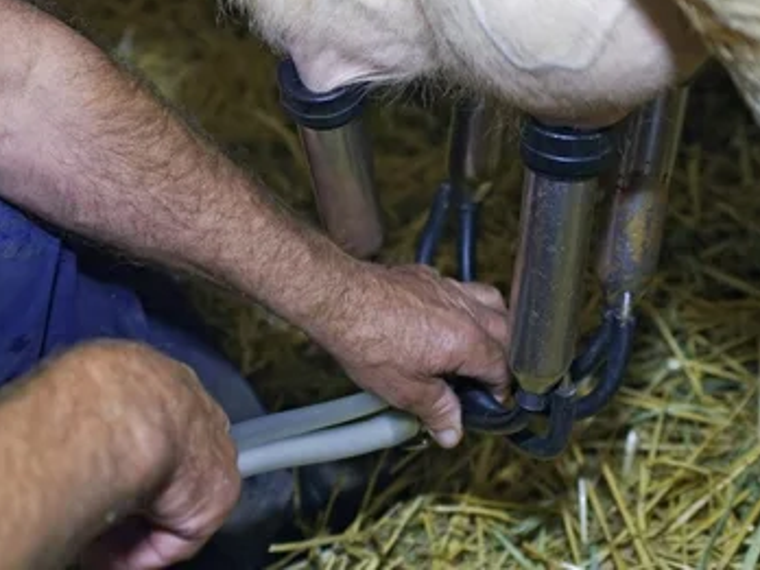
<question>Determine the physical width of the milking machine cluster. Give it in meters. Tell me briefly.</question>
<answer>Somewhere near 0.26m.</answer>
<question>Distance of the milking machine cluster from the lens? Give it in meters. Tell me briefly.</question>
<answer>1.36m.</answer>
